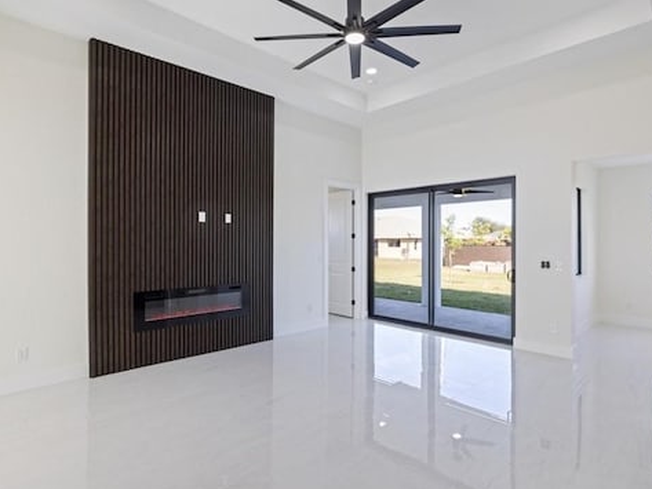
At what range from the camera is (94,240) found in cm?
412

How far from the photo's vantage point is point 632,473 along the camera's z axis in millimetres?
2391

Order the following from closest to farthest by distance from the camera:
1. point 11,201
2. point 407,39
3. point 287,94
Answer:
point 11,201 → point 407,39 → point 287,94

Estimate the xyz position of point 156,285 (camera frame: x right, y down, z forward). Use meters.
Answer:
(-1.92, 0.47, 4.56)

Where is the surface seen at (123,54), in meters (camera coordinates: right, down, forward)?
(-2.14, -2.01, 4.29)

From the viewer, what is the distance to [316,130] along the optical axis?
6.49 metres

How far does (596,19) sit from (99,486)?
556cm

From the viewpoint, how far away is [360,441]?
9.17 feet

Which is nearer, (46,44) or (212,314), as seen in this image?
(46,44)

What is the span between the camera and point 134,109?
439 centimetres

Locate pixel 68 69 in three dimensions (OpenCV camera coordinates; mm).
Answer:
(-2562, -1738, 4043)

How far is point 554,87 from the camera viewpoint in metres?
4.91

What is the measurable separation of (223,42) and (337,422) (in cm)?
412

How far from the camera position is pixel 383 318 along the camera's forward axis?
7140 millimetres

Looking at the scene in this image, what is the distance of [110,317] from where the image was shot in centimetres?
423

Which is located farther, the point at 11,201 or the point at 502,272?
the point at 502,272

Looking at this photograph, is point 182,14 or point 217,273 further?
point 217,273

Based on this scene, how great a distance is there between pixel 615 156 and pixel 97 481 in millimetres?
5612

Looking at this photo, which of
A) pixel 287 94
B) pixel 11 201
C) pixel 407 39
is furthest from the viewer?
pixel 287 94

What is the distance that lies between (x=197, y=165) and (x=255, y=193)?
909mm

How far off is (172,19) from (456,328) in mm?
5405

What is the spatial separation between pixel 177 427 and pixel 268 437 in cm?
71

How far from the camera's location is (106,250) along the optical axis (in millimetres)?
4195
